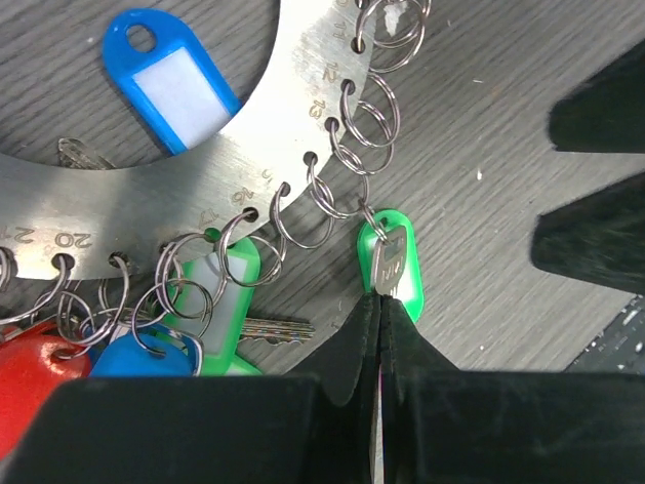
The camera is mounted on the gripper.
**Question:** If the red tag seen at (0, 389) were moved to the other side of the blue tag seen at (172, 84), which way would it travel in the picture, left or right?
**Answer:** right

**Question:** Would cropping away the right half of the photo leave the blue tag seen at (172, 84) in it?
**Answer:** yes

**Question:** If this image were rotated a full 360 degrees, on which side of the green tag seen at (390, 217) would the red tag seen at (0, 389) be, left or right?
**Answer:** left

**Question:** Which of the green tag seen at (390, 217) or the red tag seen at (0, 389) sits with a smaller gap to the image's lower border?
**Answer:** the red tag

